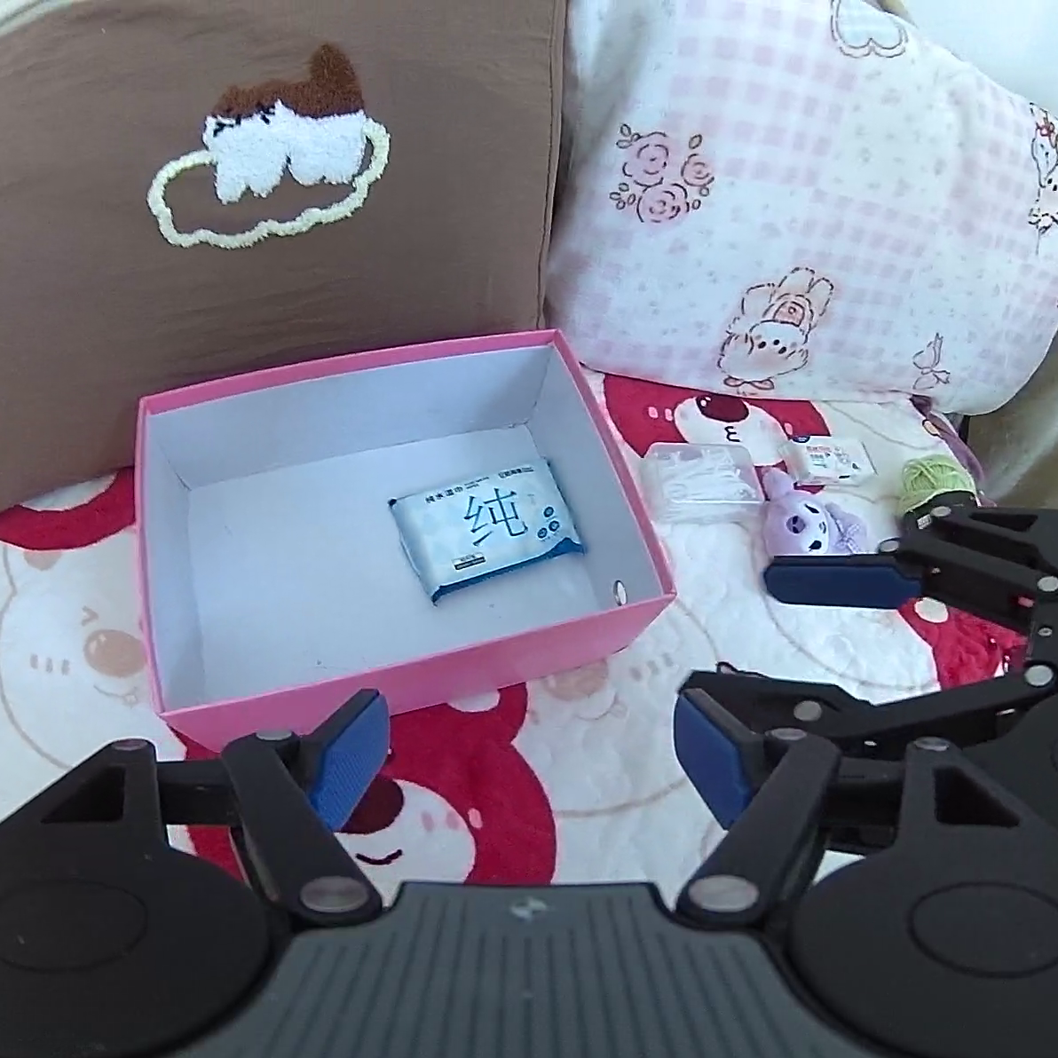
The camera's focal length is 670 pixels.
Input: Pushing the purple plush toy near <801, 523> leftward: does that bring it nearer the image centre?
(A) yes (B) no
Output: A
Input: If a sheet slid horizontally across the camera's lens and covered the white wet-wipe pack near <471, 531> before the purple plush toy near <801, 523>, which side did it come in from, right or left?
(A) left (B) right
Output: A
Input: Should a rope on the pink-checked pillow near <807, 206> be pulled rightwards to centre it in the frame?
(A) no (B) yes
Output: A
